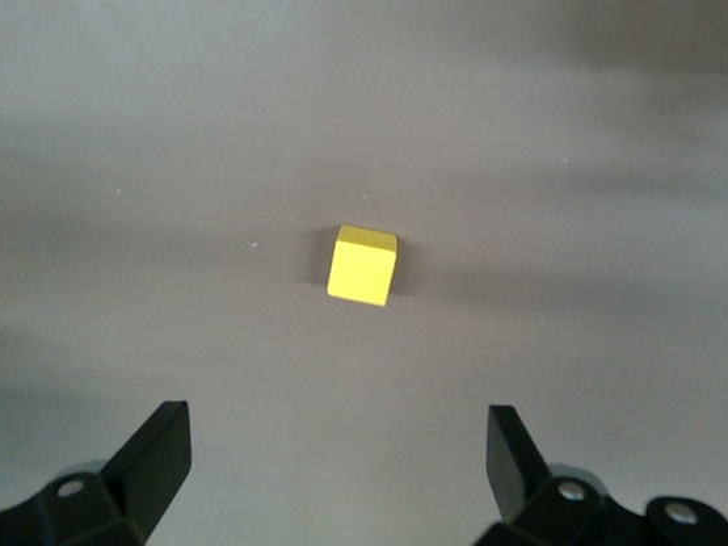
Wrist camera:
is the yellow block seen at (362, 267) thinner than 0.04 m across no
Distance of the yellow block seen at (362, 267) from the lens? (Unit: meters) 0.419 m
